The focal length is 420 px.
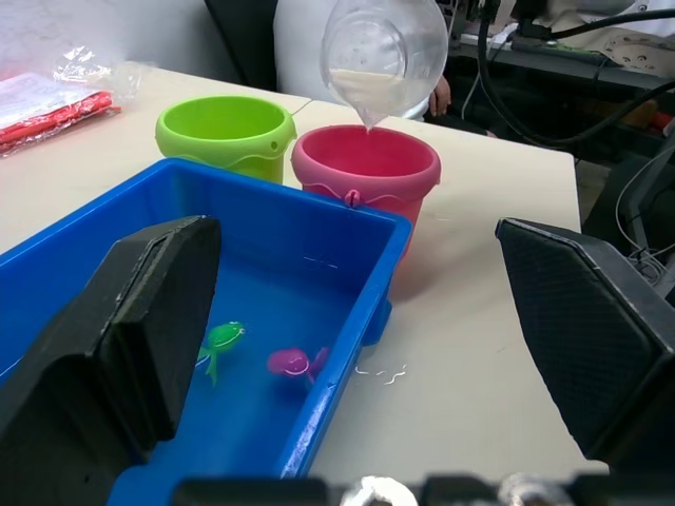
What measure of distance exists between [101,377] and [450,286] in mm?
294

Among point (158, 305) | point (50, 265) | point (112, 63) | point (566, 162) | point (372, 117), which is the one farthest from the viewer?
point (112, 63)

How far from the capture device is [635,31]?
30.0cm

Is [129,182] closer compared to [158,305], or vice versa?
[158,305]

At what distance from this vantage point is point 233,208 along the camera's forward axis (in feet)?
0.977

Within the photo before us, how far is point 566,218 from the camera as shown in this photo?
41.0cm

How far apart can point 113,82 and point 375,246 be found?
559mm

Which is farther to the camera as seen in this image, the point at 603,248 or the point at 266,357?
the point at 266,357

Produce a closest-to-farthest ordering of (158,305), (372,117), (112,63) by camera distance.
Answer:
(158,305), (372,117), (112,63)

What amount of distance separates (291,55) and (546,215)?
64.4 centimetres

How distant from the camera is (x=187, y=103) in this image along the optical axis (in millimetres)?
358

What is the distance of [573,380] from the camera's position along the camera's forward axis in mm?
69

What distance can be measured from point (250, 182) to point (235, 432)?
160 millimetres

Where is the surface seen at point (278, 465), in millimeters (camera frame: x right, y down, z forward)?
(-18, 74, 138)

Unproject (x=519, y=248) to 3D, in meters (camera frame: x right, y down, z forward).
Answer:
(0.041, 0.000, 0.088)

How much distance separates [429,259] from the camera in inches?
13.59

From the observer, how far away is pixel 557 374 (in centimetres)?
7.4

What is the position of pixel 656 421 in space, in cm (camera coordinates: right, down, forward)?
(4.6, 2.4, 5.6)

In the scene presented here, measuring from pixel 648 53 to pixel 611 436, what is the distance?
396 millimetres

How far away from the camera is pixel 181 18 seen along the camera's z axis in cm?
79.5

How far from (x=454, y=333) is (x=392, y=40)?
20.8cm

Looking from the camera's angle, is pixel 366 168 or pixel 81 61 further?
pixel 81 61

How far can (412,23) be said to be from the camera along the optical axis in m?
0.274
